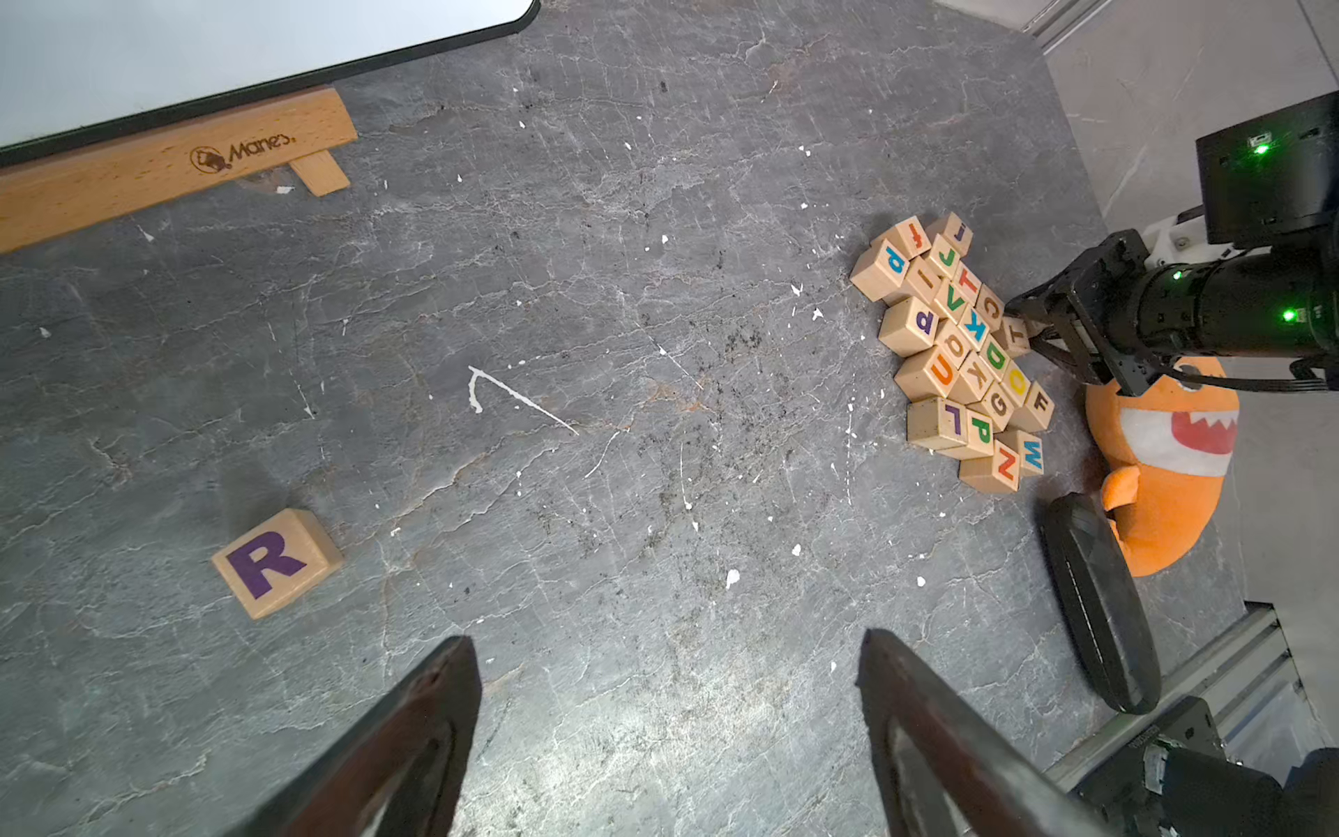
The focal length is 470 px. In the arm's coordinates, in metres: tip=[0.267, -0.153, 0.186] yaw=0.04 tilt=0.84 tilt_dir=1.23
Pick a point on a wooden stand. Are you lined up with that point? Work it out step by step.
Wooden stand: at (248, 146)
Where the gripper would land if lowered vertically: (544, 597)
Error right in the picture ≈ -0.141 m
Error up in the picture ≈ 0.173 m
Picture right, in the arm's axes = (cos(yaw), sin(yaw)) = (cos(0.04), sin(0.04)) = (0.999, 0.040)
Picture up, in the arm's axes = (-sin(yaw), cos(yaw)) = (-0.040, 0.999)
Move = error right · picture right + error up · picture up = -0.141 · (0.999, 0.040) + 0.173 · (-0.040, 0.999) = (-0.148, 0.167) m
New position = tip + move = (0.267, -0.153) + (-0.148, 0.167) = (0.119, 0.014) m
Length of the move = √((-0.148)² + 0.167²) = 0.223 m
Lined up (within 0.02 m)? 0.223 ≥ 0.02, so no
